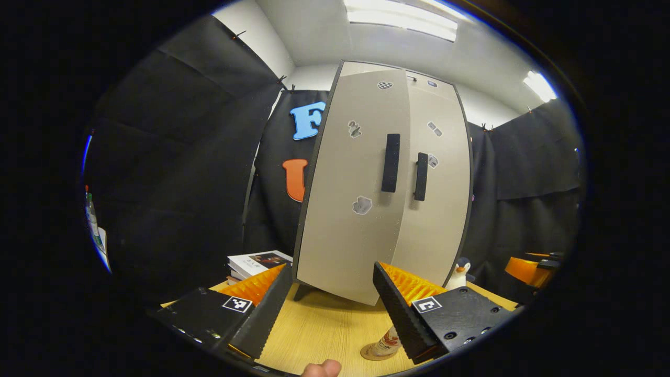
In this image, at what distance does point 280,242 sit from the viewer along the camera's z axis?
955 millimetres

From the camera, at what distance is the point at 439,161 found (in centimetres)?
40.3

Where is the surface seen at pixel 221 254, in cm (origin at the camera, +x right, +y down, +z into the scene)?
(-64.5, 41.4, 73.6)

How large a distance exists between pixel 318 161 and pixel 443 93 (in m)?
0.562

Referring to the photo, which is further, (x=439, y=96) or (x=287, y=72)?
(x=287, y=72)

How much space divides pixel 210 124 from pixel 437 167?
0.937 metres

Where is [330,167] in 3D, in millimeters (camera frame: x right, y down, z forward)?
(-11, -72, 440)

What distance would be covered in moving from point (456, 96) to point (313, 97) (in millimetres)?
1011

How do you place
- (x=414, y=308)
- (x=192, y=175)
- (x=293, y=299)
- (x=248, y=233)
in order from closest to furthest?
1. (x=414, y=308)
2. (x=293, y=299)
3. (x=192, y=175)
4. (x=248, y=233)

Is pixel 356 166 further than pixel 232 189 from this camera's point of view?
No

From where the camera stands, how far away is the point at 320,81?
63.00 inches

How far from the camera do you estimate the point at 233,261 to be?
0.471 metres

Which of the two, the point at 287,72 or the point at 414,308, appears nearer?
the point at 414,308

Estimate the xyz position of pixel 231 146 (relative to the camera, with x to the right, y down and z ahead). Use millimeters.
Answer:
(-549, -270, 741)

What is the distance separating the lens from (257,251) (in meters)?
0.951

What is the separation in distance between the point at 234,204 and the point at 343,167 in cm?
74.6

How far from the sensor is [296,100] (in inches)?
43.18

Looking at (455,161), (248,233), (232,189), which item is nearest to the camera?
(455,161)

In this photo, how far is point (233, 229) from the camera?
2.737 ft

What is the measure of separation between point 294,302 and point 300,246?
0.807ft

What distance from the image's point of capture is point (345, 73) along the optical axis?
49.3 cm

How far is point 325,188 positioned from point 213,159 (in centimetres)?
62.1

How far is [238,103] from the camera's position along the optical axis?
0.707 m
